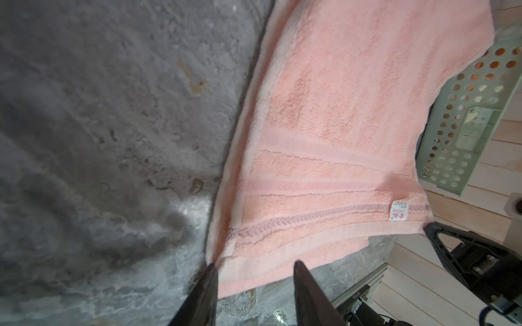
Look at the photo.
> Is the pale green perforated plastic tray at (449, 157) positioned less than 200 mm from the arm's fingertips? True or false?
False
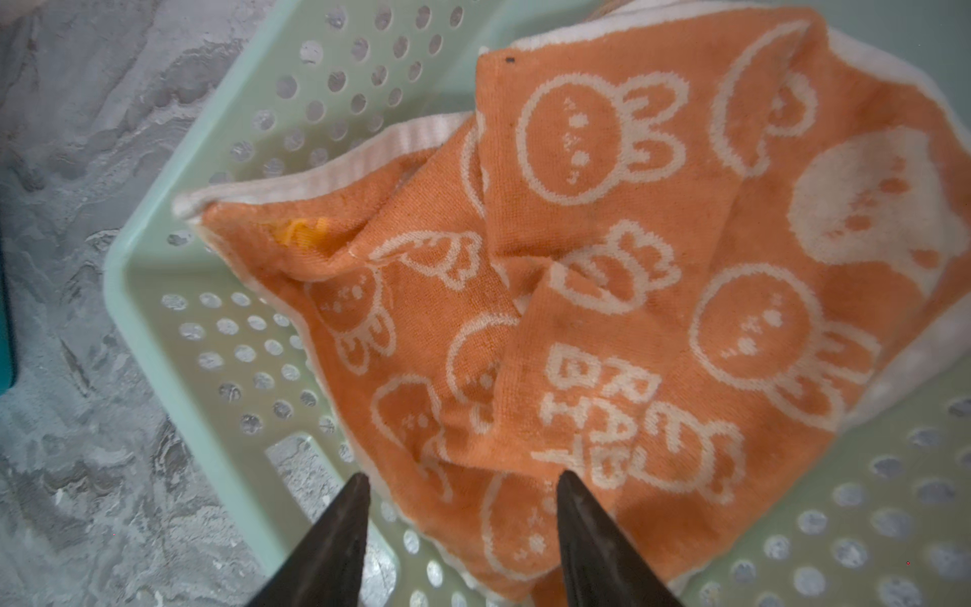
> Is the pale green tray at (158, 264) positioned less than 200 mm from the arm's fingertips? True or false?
True
